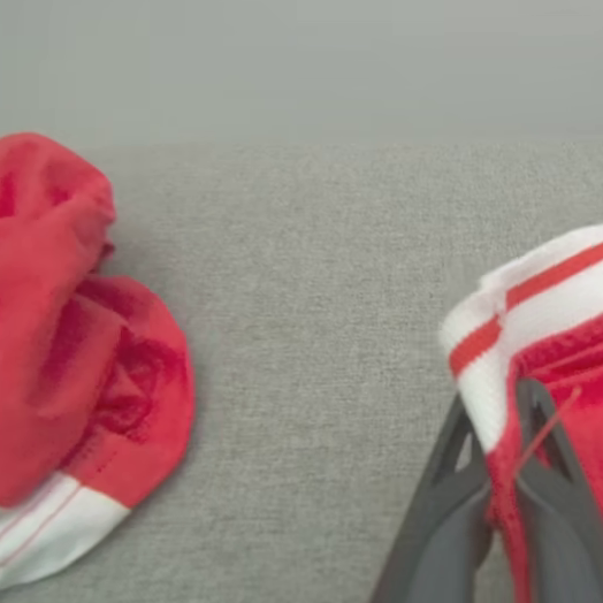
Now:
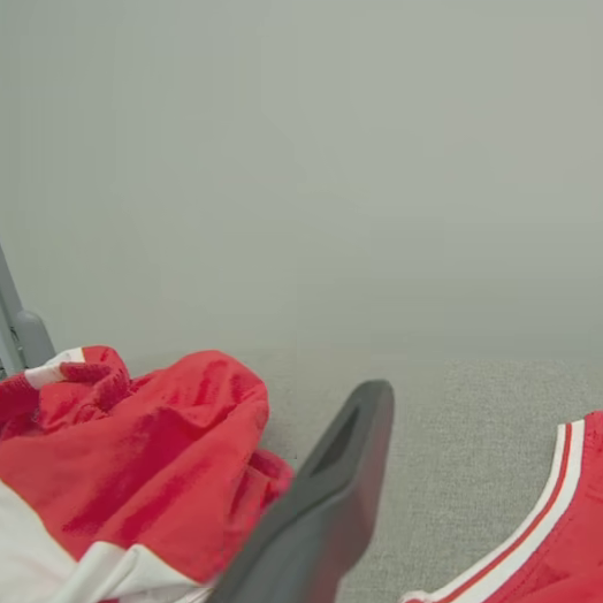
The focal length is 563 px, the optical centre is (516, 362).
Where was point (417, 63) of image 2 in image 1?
out of view
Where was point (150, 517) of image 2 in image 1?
out of view
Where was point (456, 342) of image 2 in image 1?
[409, 134]
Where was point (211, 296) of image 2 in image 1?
[85, 92]
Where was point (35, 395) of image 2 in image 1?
out of view
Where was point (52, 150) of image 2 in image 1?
out of view
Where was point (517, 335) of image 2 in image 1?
[484, 120]
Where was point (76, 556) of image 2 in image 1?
out of view
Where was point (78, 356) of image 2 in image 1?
out of view
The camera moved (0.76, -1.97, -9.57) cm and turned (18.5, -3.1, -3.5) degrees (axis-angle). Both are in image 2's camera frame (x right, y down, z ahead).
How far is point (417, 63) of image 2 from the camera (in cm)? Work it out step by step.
Same point in image 1: out of view, so can't triangulate
Estimated depth ≈ 58.3 cm
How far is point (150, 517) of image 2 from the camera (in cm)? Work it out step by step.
Same point in image 1: out of view, so can't triangulate
Estimated depth ≈ 21.8 cm
